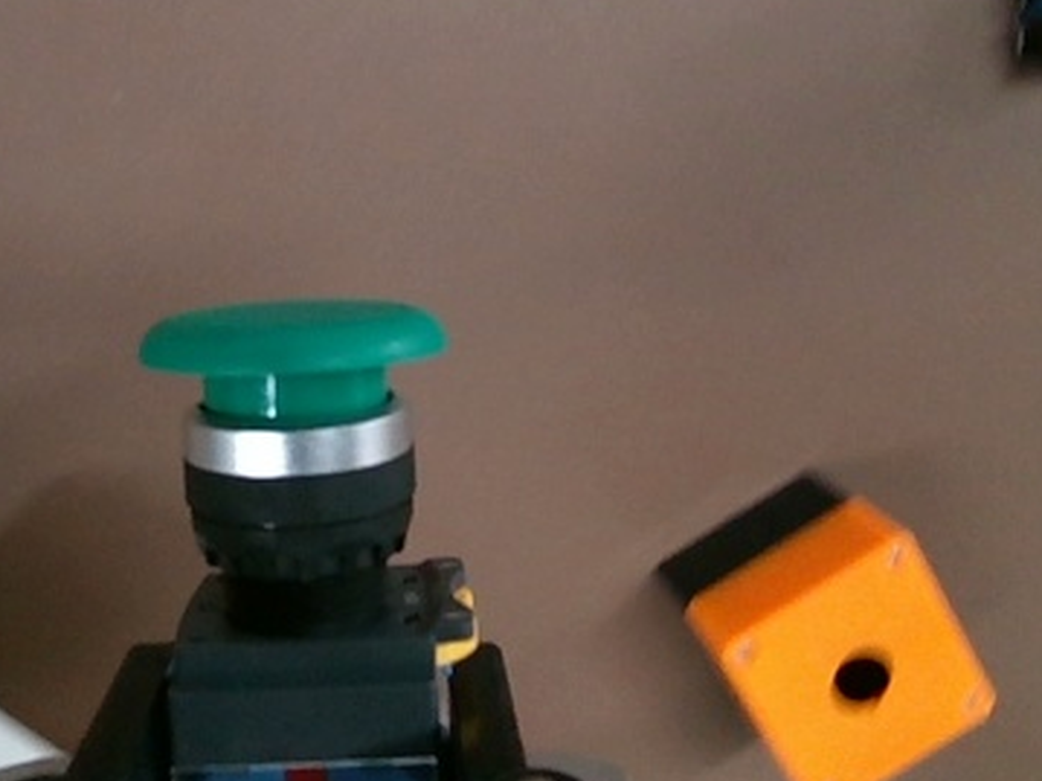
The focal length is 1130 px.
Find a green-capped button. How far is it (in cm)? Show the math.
Position in the image: (280, 361)
Edges: (146, 364), (393, 364)
Size in the image = 393 - 146 = 247 px
Physical size ≈ 3.1 cm
Depth = focal length × physical size / size in the image = 1130 × 3.1 / 247 = 14.2 cm
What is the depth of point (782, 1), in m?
0.384
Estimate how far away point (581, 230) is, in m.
0.392
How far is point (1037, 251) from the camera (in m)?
0.415
